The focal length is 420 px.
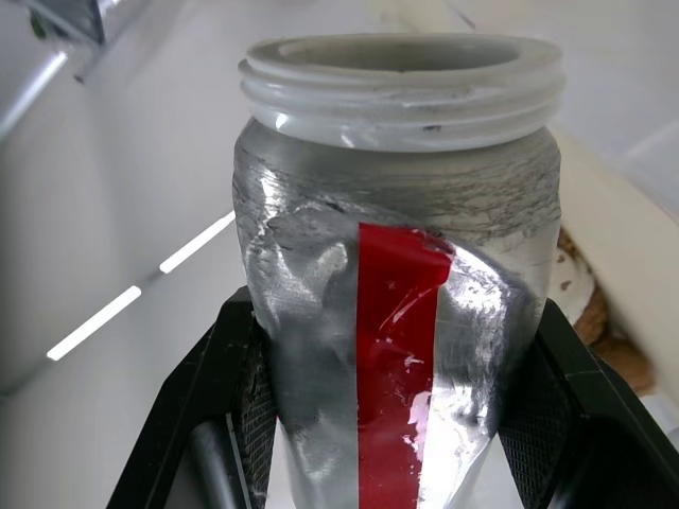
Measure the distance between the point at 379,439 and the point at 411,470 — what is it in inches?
0.43

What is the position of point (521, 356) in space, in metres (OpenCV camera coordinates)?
(0.029, 0.017, 0.067)

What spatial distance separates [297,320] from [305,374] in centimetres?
1.0

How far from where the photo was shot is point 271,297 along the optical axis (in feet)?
0.210

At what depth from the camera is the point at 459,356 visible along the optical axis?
0.062 metres

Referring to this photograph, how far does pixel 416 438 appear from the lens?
0.229ft

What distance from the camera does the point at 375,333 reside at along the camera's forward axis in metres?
0.060

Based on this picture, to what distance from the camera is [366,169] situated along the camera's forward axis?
55 millimetres

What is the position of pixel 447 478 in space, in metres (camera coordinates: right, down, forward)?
(0.020, 0.042, 0.078)

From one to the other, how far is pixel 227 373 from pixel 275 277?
0.053 feet

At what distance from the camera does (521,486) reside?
73 millimetres

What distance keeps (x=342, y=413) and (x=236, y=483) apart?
0.020 meters

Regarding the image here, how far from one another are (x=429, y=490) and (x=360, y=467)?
0.051 ft

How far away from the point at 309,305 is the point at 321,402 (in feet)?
0.062

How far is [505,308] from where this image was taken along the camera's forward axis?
0.060m

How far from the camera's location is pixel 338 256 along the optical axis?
5.7 centimetres

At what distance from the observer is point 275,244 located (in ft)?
0.198

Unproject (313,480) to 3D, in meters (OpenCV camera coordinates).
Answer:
(-0.005, 0.046, 0.083)
